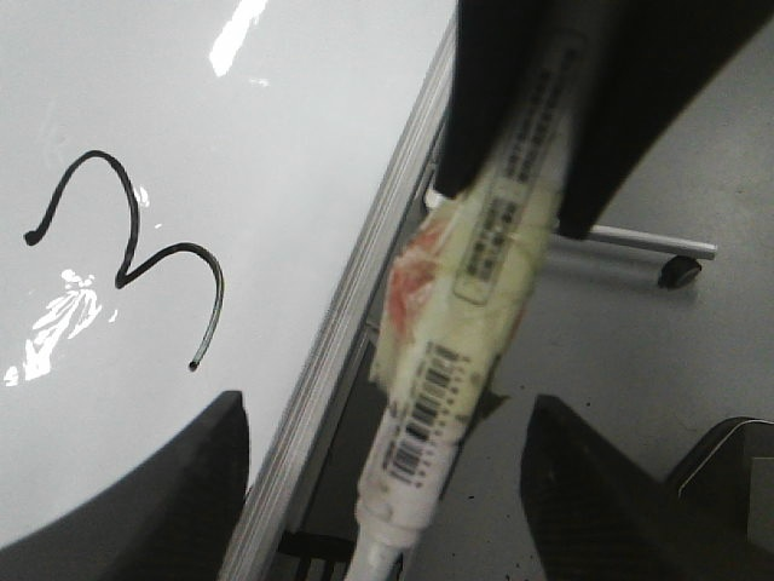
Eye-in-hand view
**Question:** Give the two-axis move, ignoring depth, that centers the gripper on the taped marker seen at [465, 292]. Report lengths in cm.
**Answer:** 1.3 centimeters right and 3.4 centimeters up to line up with the taped marker seen at [465, 292].

**Question:** What distance is the taped marker seen at [465, 292] from the camera at in cm?
**Answer:** 9.6 centimeters, roughly.

